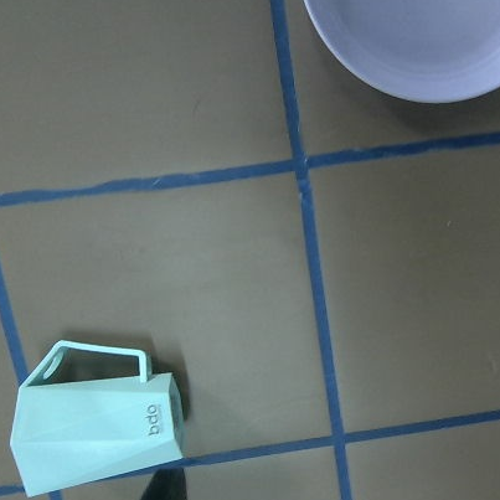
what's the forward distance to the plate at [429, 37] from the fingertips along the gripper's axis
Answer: 0.256 m.
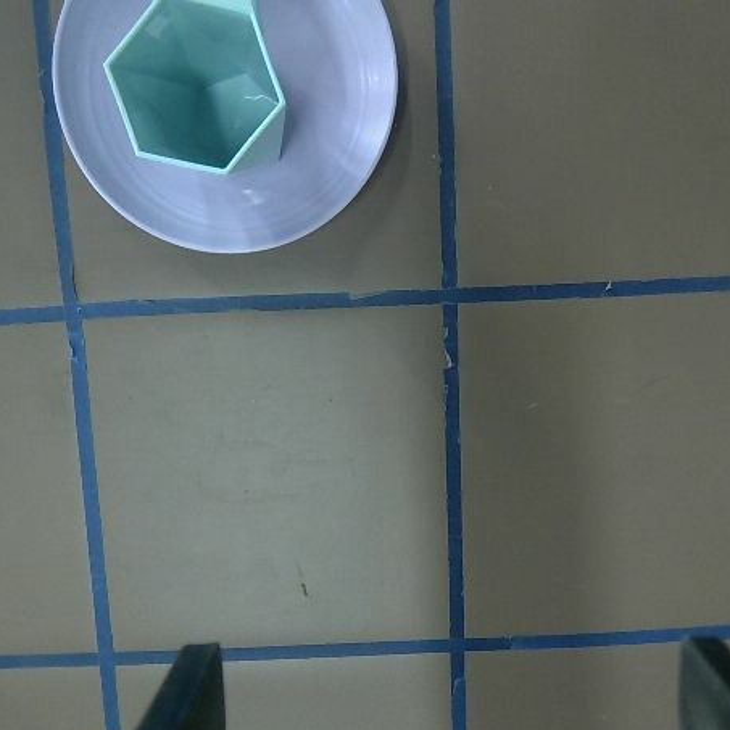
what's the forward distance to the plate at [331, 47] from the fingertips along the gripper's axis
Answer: 0.323 m.
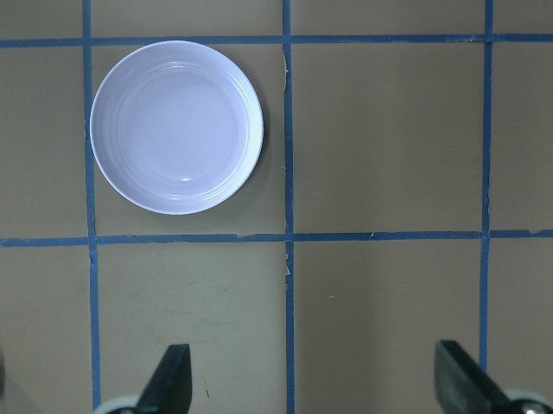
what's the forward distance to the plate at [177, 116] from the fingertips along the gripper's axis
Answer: 0.345 m.
